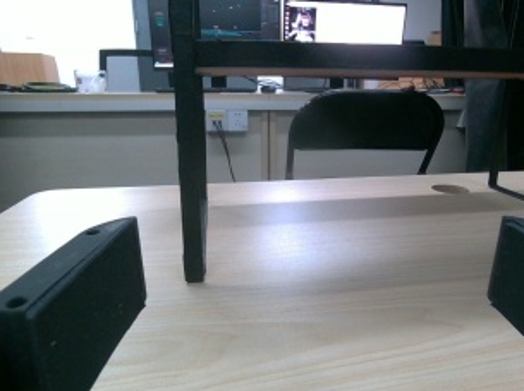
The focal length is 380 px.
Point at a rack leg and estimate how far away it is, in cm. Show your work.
Position in the image: (193, 172)
Endpoints: (177, 141), (205, 140)
Size in pixels = √((205 - 177)² + (141 - 140)²) = 28 px
Physical size ≈ 1.7 cm
Depth = focal length × physical size / size in pixels = 380 × 1.7 / 28 = 23.1 cm
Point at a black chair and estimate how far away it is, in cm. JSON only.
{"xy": [366, 129], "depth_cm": 100.6}
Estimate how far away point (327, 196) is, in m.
0.479
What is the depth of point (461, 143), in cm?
162.7
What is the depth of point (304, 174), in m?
1.501
